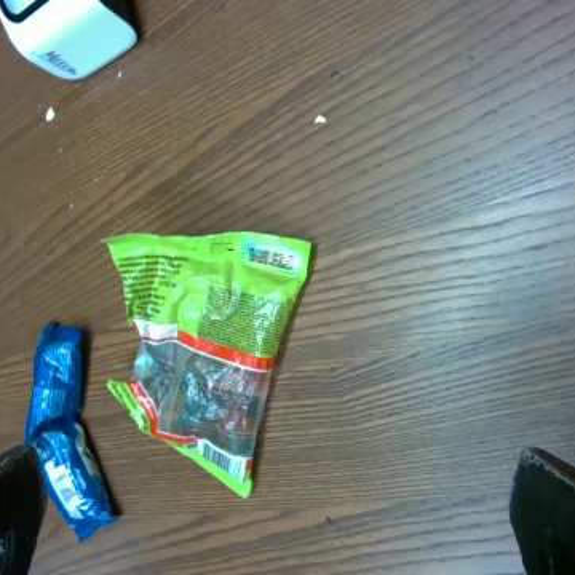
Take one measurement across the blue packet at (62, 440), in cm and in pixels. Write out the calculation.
Physical span ≈ 18.9 cm
Opposite edges: (44, 329), (79, 538)
Span in the image = sqrt((79 - 44)^2 + (538 - 329)^2) = 212 px
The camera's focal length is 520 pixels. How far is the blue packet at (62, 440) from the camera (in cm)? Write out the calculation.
Depth = focal length * physical span / span in the image = 520 * 18.9 / 212 = 46.4 cm
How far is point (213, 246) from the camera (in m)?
0.36
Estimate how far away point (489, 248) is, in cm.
29.6
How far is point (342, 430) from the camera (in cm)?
34.4
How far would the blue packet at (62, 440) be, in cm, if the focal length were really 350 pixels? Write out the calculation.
Depth = focal length * physical span / span in the image = 350 * 18.9 / 212 = 31.2 cm
